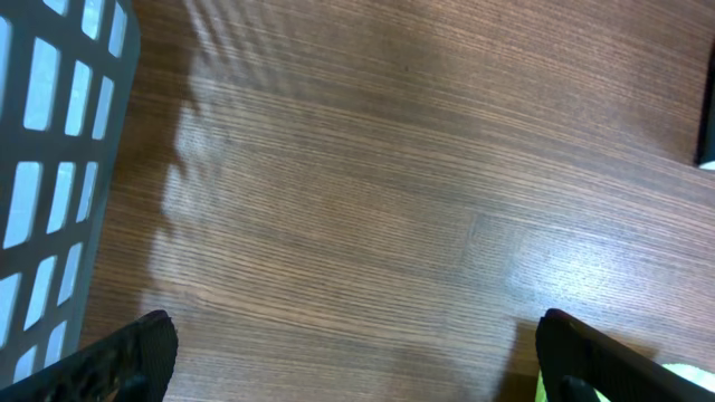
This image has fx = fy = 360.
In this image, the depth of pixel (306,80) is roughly 21.9 cm.
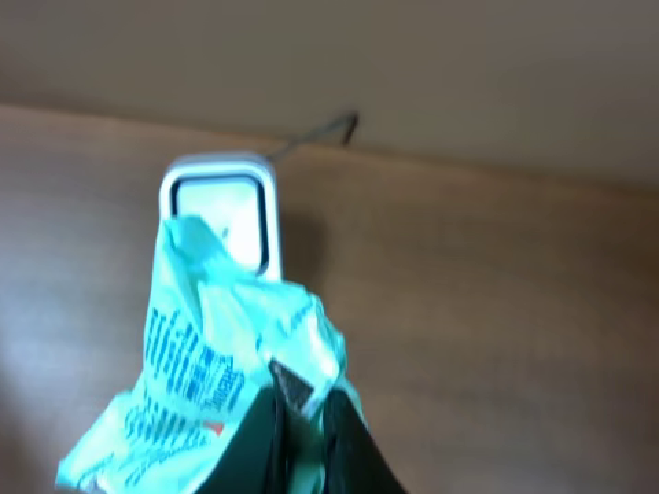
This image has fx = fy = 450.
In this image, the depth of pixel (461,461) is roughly 36.4 cm.
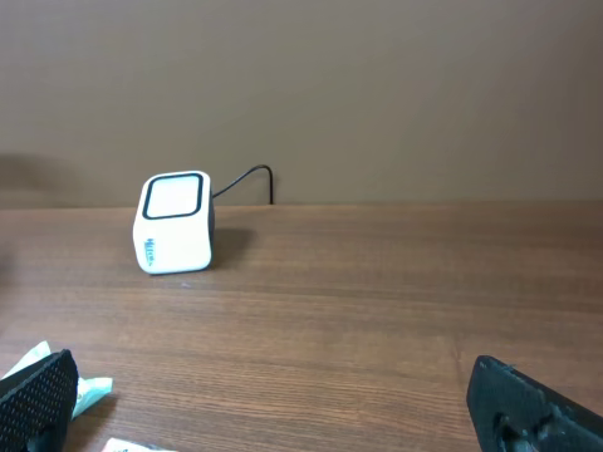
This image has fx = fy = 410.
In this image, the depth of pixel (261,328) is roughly 38.6 cm.
